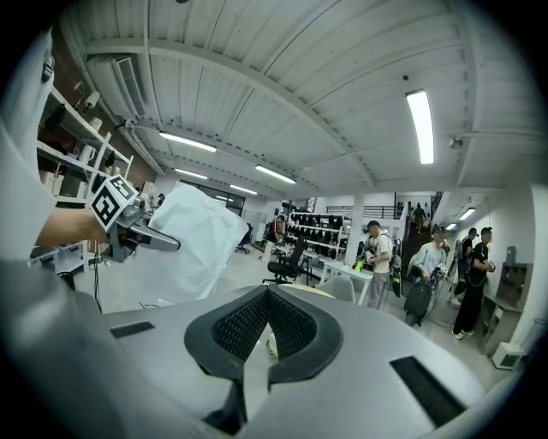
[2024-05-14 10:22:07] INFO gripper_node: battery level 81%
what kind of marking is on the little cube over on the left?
it has a black and white square pattern that looks like a fiducial marker.
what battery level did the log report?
the log reported a battery level of 81%.
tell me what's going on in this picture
a fisheye view from a gripper shows a busy workshop-like room with people standing around on the right, shelves and chairs in the back, and an arm on the left with another gripper holding something white and thin.
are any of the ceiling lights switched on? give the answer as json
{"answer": "yes"}
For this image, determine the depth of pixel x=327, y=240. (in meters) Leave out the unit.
3.28
